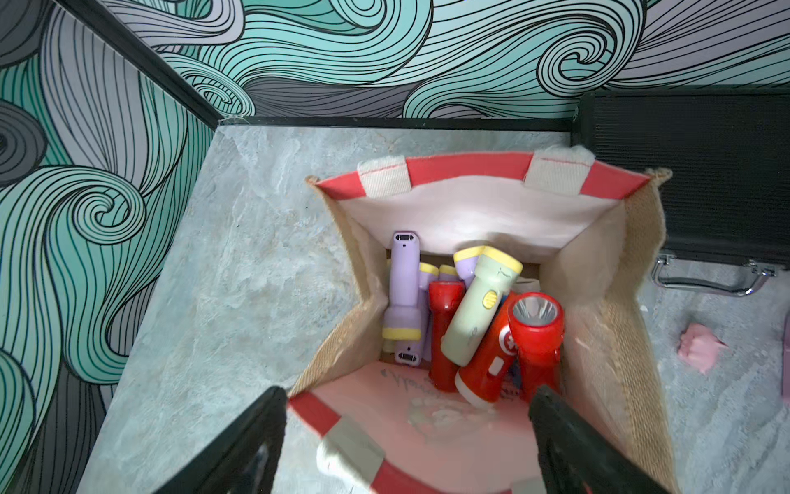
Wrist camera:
If the robot clears objects from right to left in the image, which does it pick first, the red flashlight at <536, 316> or the lilac flashlight at <410, 350>?
a) the lilac flashlight
b) the red flashlight
Answer: b) the red flashlight
If a robot told to pick up whichever of the lilac flashlight at <410, 350> or the red flashlight at <536, 316> is on the left grabbed the wrong one, which did it grab?
a) the lilac flashlight
b) the red flashlight
Answer: b) the red flashlight
